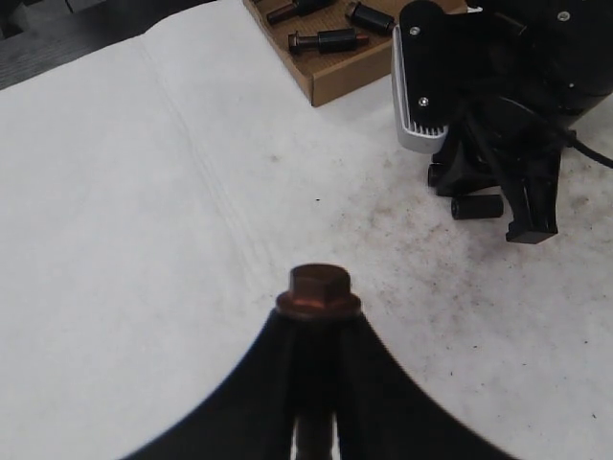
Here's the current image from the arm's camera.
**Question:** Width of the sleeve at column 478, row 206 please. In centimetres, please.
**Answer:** 1.8cm.

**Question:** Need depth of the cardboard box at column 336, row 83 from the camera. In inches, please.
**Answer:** 15.7in.

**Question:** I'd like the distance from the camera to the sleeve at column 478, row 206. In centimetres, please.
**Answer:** 35.2cm.

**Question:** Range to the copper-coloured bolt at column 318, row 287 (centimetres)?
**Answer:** 10.5cm.

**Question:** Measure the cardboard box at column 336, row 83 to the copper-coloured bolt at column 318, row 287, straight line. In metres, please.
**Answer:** 0.320m.

